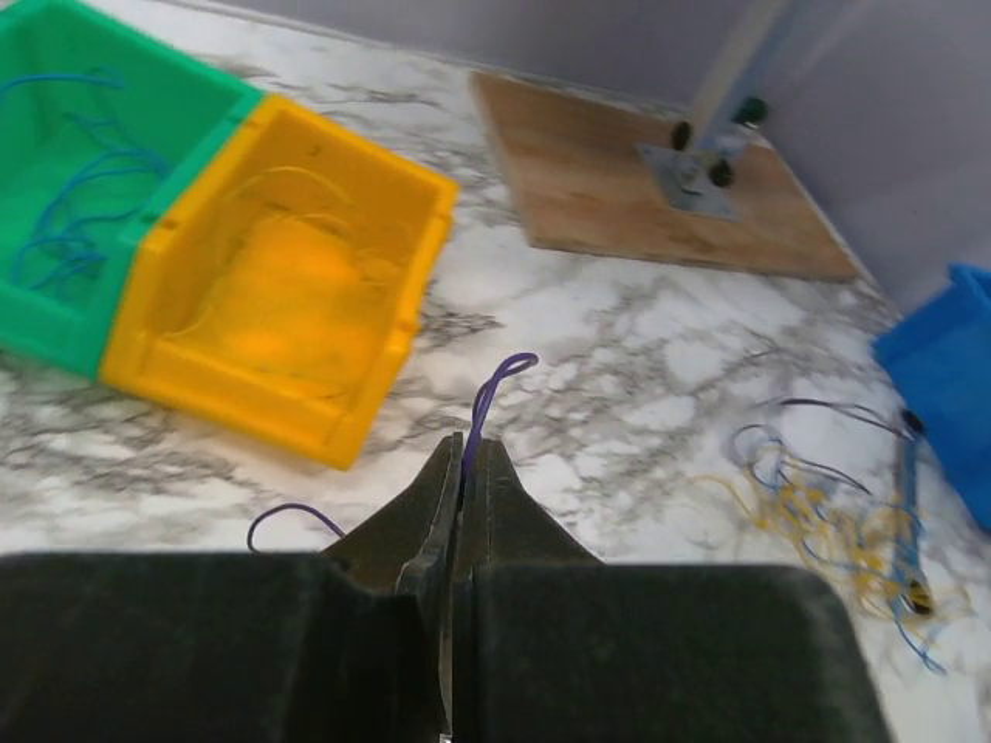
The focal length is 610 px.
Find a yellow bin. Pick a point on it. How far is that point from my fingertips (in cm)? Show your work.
Where the fingertips would meet: pixel (473, 455), depth ~ 14.9 cm
Yellow bin: pixel (270, 305), depth ~ 35.6 cm
Forward = object depth - fingertip depth = 35.6 - 14.9 = 20.7 cm
Right of the fingertips ~ -12.9 cm
Down from the fingertips ~ -6.2 cm
Straight-line distance = sqrt(forward**2 + right**2 + down**2) = sqrt(20.7**2 + (-12.9)**2 + (-6.2)**2) = 25.2 cm
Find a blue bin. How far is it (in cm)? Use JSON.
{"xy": [934, 355], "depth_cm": 57.7}
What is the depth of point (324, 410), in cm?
28.8
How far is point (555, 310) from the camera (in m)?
0.462
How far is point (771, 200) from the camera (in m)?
0.704
